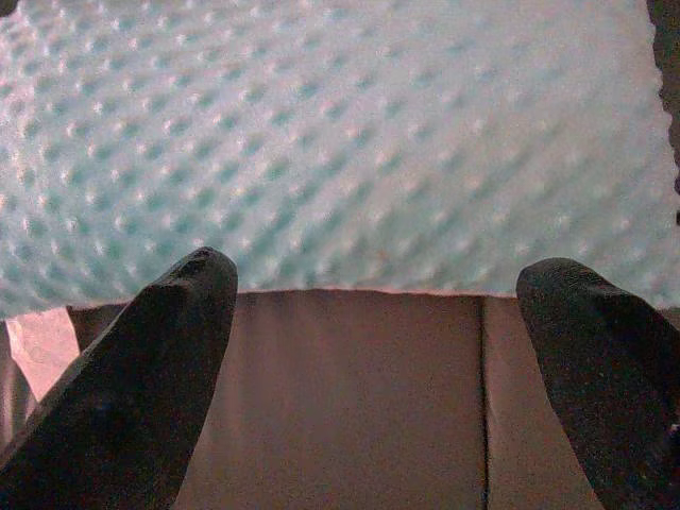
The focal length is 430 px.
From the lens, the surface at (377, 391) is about 247 millimetres away.
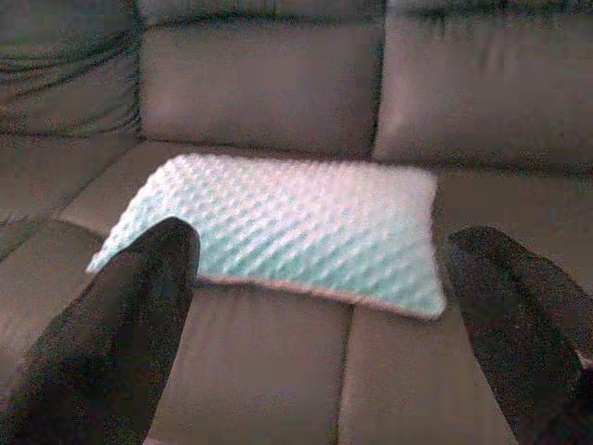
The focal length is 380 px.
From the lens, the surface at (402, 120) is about 687 millimetres away.
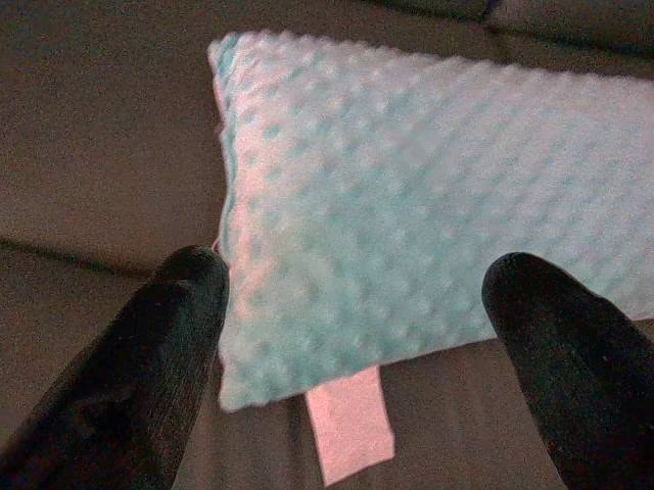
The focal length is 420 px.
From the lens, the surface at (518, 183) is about 259 millimetres away.
